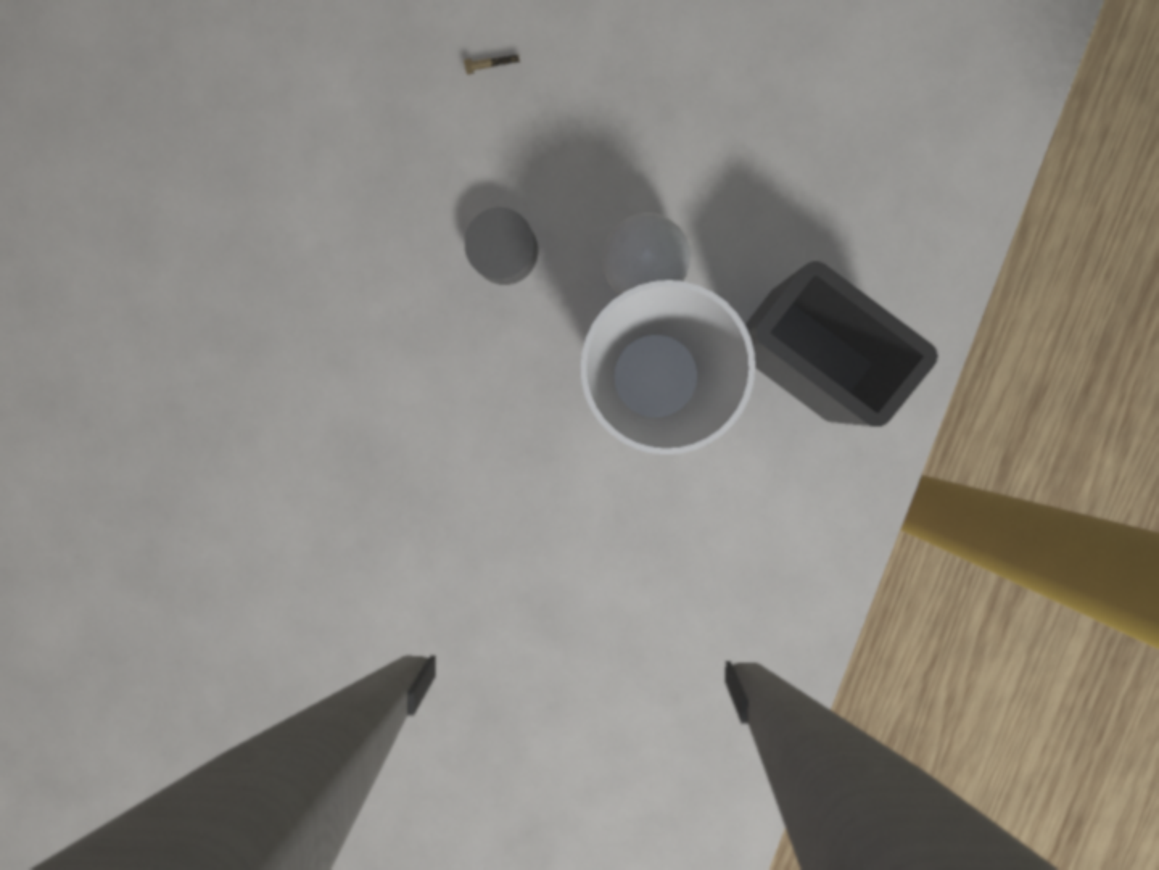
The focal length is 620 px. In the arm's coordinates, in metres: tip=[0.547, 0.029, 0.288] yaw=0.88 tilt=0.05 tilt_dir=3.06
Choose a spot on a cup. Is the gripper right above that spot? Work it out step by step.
Cup: pixel (667, 368)
Going straight down, the gripper lands at: (607, 490)
Error right in the image ≈ 0.041 m
Error up in the image ≈ 0.087 m
Image right, in the arm's axes = (cos(yaw), sin(yaw)) = (cos(0.88), sin(0.88)) = (0.637, 0.771)
Image up, in the arm's axes = (-sin(yaw), cos(yaw)) = (-0.771, 0.637)
Move = error right × image right + error up × image up = 0.041 × (0.637, 0.771) + 0.087 × (-0.771, 0.637) = (-0.041, 0.087) m
Target = tip + move = (0.547, 0.029) + (-0.041, 0.087) = (0.506, 0.116) m
Distance to move = √((-0.041)² + 0.087²) = 0.096 m
Lined up (within 0.02 m)? 0.096 ≥ 0.02, so no
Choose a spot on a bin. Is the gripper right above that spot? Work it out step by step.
Bin: pixel (837, 348)
Going straight down, the gripper lands at: (607, 490)
Error right in the image ≈ 0.156 m
Error up in the image ≈ 0.100 m
Image right, in the arm's axes = (cos(yaw), sin(yaw)) = (cos(0.88), sin(0.88)) = (0.637, 0.771)
Image up, in the arm's axes = (-sin(yaw), cos(yaw)) = (-0.771, 0.637)
Move = error right × image right + error up × image up = 0.156 × (0.637, 0.771) + 0.100 × (-0.771, 0.637) = (0.022, 0.184) m
Target = tip + move = (0.547, 0.029) + (0.022, 0.184) = (0.569, 0.213) m
Distance to move = √(0.022² + 0.184²) = 0.185 m
Lined up (within 0.02 m)? 0.185 ≥ 0.02, so no
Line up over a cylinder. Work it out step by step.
Cylinder: pixel (501, 245)
Going straight down, the gripper lands at: (607, 490)
Error right in the image ≈ -0.072 m
Error up in the image ≈ 0.167 m
Image right, in the arm's axes = (cos(yaw), sin(yaw)) = (cos(0.88), sin(0.88)) = (0.637, 0.771)
Image up, in the arm's axes = (-sin(yaw), cos(yaw)) = (-0.771, 0.637)
Move = error right × image right + error up × image up = -0.072 × (0.637, 0.771) + 0.167 × (-0.771, 0.637) = (-0.175, 0.051) m
Target = tip + move = (0.547, 0.029) + (-0.175, 0.051) = (0.372, 0.080) m
Distance to move = √((-0.175)² + 0.051²) = 0.182 m
Lined up before moving (within 0.02 m)? 0.182 ≥ 0.02, so no
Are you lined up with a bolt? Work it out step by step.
Bolt: pixel (488, 63)
Going straight down, the gripper lands at: (607, 490)
Error right in the image ≈ -0.083 m
Error up in the image ≈ 0.293 m
Image right, in the arm's axes = (cos(yaw), sin(yaw)) = (cos(0.88), sin(0.88)) = (0.637, 0.771)
Image up, in the arm's axes = (-sin(yaw), cos(yaw)) = (-0.771, 0.637)
Move = error right × image right + error up × image up = -0.083 × (0.637, 0.771) + 0.293 × (-0.771, 0.637) = (-0.279, 0.123) m
Target = tip + move = (0.547, 0.029) + (-0.279, 0.123) = (0.268, 0.152) m
Distance to move = √((-0.279)² + 0.123²) = 0.305 m
Lined up (within 0.02 m)? 0.305 ≥ 0.02, so no
